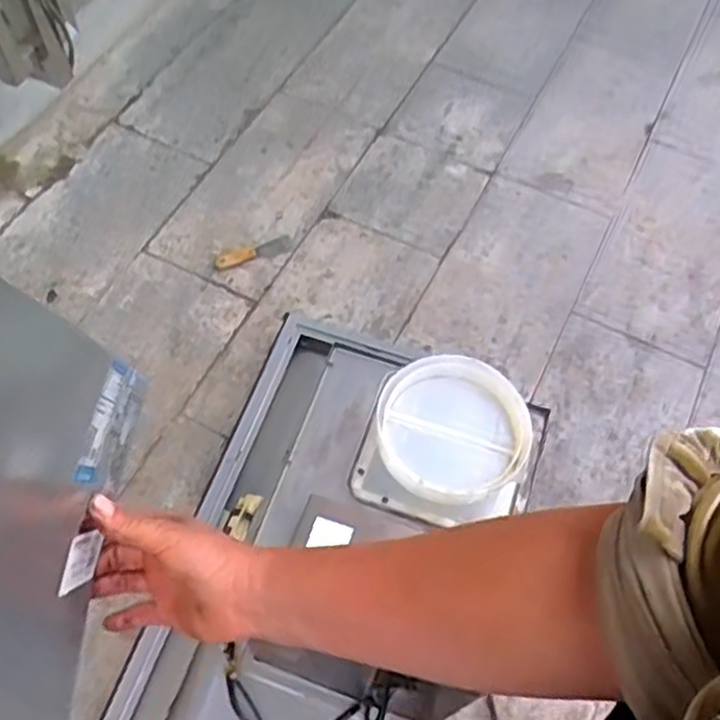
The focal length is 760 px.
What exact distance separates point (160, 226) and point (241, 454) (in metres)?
0.725

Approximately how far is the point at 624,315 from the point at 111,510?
158.0 cm

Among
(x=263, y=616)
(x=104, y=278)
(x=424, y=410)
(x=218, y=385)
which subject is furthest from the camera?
(x=104, y=278)

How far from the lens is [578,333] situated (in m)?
1.710

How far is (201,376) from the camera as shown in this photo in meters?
1.563

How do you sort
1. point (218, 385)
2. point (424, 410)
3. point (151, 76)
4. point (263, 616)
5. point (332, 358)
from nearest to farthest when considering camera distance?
point (263, 616)
point (424, 410)
point (332, 358)
point (218, 385)
point (151, 76)

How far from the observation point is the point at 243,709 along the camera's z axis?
116.6cm

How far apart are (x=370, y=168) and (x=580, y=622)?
1.832 metres

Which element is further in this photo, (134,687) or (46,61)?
(46,61)

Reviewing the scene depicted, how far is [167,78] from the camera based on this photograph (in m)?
2.284

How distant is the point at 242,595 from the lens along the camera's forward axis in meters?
0.442

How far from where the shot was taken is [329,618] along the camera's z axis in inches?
16.39

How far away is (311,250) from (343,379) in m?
0.839

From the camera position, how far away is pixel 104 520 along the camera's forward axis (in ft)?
1.432

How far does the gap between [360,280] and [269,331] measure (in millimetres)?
254

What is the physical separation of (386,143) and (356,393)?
1281mm

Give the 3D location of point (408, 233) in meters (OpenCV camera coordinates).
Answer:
(0.119, -0.310, 1.853)

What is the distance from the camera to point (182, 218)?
6.104ft

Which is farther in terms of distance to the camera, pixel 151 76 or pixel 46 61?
pixel 151 76

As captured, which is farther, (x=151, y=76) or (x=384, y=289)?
(x=151, y=76)

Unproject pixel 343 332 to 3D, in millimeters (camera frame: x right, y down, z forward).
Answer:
(-34, -59, 1607)

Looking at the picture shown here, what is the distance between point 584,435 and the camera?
1535 mm

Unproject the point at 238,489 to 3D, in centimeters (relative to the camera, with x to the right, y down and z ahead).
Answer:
(-21.9, 23.5, 136.8)
